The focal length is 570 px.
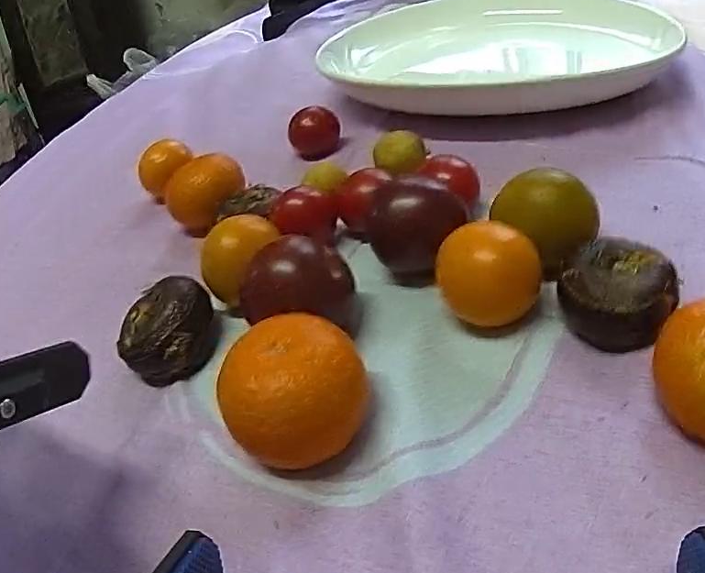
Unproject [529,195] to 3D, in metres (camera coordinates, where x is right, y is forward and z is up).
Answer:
(0.062, 0.195, 0.034)

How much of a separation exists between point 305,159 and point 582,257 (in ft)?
0.644

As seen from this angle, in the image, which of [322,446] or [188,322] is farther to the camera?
[188,322]

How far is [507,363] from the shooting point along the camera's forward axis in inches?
6.92

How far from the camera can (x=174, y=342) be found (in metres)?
0.206

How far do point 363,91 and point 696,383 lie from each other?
9.85 inches

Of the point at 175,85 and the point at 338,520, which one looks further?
the point at 175,85

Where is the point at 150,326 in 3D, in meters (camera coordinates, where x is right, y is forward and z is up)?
(-0.078, 0.209, -0.013)

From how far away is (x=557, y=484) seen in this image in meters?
0.138

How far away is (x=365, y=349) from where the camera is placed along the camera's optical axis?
19.9cm

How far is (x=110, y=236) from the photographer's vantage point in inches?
13.02

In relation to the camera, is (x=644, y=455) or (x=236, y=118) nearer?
(x=644, y=455)

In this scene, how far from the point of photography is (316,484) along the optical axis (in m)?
0.160

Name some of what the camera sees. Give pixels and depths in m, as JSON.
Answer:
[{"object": "white plate", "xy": [631, 72], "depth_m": 0.262}]

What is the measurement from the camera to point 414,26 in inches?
17.65

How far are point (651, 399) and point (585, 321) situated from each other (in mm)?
33

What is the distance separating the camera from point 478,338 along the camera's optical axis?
0.617ft

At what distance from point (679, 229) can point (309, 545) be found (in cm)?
18.6
